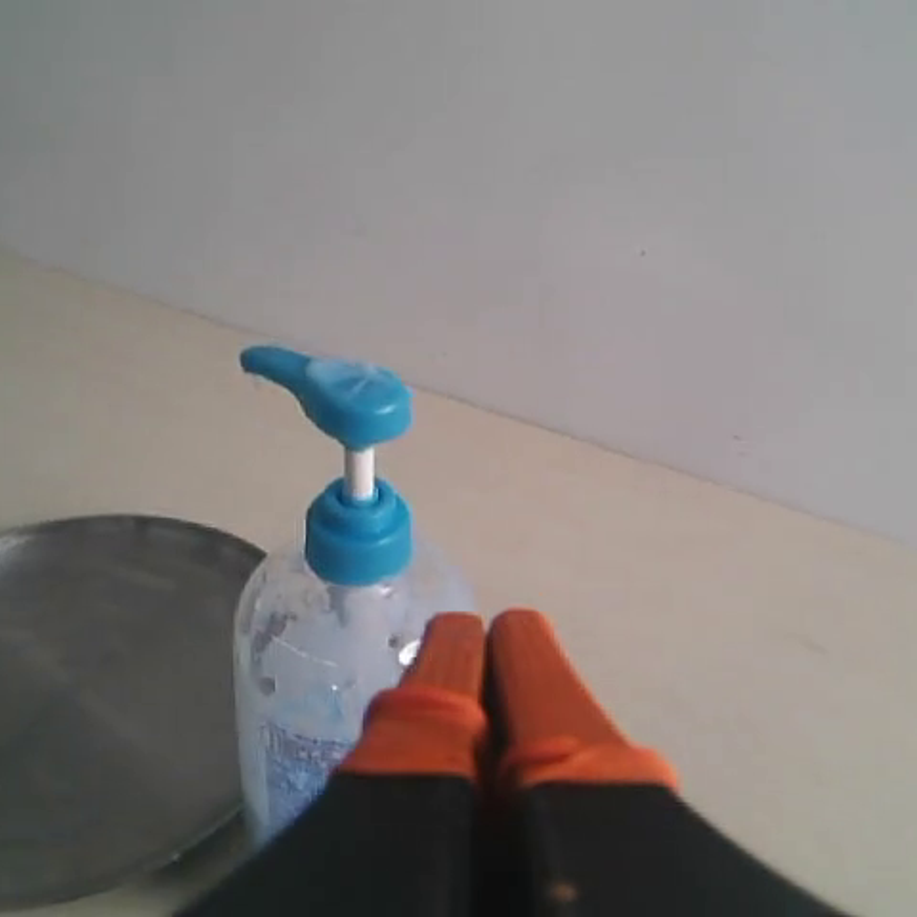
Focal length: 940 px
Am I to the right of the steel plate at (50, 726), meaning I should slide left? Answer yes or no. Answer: yes
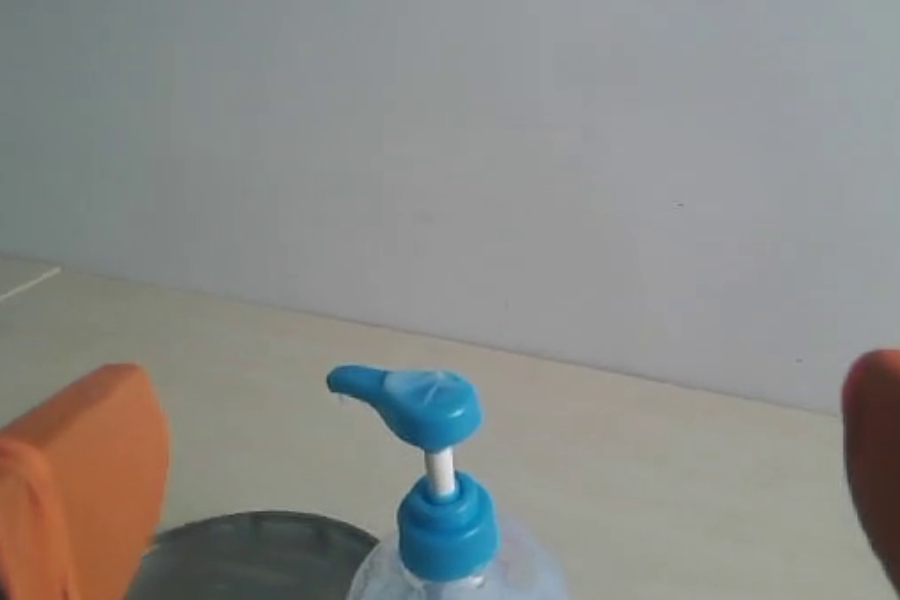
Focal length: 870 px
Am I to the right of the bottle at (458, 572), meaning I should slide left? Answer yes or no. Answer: yes
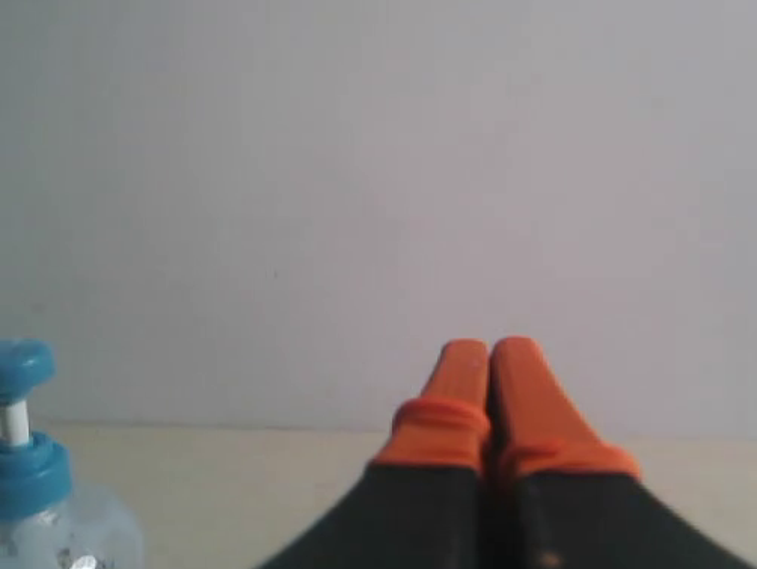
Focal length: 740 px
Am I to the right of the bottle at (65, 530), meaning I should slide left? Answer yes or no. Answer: yes
